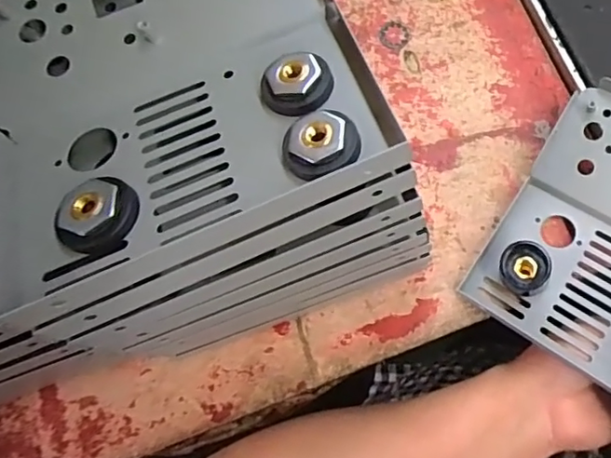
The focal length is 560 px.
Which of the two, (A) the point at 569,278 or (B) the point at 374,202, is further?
(A) the point at 569,278

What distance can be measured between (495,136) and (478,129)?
1.3 cm

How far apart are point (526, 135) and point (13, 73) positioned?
0.297 meters

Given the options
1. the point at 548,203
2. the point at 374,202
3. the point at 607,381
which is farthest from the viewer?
the point at 548,203

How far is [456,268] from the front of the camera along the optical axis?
0.360 m

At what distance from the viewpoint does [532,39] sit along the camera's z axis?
380 mm

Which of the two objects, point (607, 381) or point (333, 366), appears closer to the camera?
point (607, 381)

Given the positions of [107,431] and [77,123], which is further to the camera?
[107,431]

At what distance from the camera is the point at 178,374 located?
0.379 metres

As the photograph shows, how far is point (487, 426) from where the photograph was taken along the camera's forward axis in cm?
33.0

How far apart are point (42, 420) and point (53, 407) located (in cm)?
1.1

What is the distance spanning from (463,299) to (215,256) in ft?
0.607

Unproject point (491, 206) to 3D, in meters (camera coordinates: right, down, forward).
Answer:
(0.126, -0.015, 0.364)

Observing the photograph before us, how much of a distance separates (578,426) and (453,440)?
76 millimetres

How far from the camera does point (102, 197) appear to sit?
0.786ft

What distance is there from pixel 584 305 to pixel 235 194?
0.742 ft

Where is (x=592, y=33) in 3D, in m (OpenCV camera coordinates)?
(0.204, -0.138, 0.356)

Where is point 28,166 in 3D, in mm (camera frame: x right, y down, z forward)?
(-117, -30, 272)

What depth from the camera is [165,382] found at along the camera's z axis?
0.380m

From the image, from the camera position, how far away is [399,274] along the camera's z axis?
0.366 metres

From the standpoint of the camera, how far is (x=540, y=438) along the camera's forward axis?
1.074 ft

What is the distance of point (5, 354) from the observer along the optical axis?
0.953 feet

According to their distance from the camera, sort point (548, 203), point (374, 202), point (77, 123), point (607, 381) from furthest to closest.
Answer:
point (548, 203) → point (607, 381) → point (77, 123) → point (374, 202)
